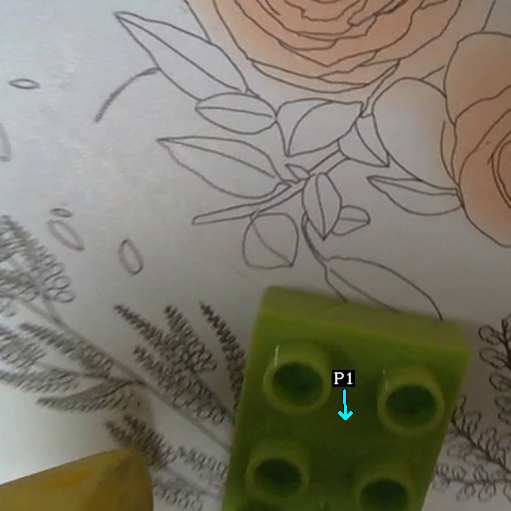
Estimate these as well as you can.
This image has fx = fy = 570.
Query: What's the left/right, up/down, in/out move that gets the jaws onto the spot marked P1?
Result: right by 0.0 centimetres, up by 1.4 centimetres, back by 0.3 centimetres
